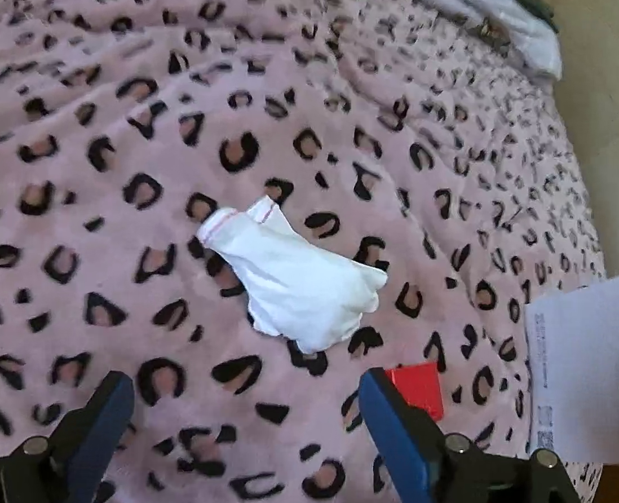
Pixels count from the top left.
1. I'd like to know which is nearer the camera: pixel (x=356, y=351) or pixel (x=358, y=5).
pixel (x=356, y=351)
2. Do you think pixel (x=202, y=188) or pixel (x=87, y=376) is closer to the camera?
pixel (x=87, y=376)
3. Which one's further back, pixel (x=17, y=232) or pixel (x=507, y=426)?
pixel (x=507, y=426)
